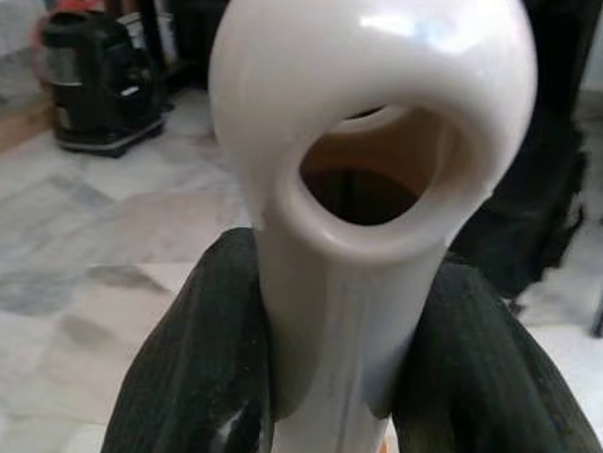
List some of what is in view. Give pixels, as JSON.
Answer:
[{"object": "cream plastic broom handle", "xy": [372, 87]}]

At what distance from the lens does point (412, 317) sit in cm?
7.0

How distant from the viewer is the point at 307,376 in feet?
0.250

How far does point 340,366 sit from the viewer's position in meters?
0.073

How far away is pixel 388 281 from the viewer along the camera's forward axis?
0.063 meters

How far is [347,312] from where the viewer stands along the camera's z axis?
66mm

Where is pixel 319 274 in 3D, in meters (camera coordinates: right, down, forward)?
(0.002, 0.005, 0.062)

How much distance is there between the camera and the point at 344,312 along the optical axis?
66mm

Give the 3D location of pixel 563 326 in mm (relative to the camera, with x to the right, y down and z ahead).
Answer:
(496, 189, 1099)

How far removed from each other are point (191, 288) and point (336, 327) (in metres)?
0.025

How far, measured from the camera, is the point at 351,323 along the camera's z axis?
0.067m

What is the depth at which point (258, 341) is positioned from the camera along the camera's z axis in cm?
7.1
